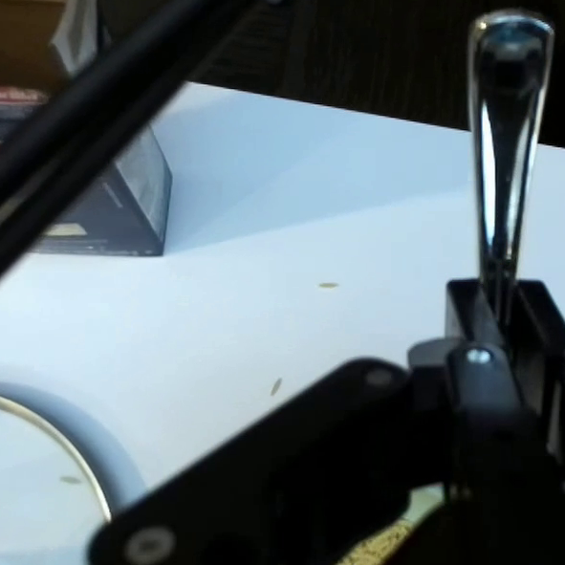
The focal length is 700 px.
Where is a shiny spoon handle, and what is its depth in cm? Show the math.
Pixel: (510, 32)
Edges: (482, 286), (514, 10)
Span in the image = √((514 − 482)² + (286 − 10)²) = 278 px
Actual span ≈ 6.2 cm
Depth = focal length × actual span ÷ span in the image = 700 × 6.2 ÷ 278 = 15.6 cm
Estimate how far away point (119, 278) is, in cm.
32.2
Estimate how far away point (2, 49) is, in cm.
24.4
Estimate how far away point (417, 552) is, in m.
0.086
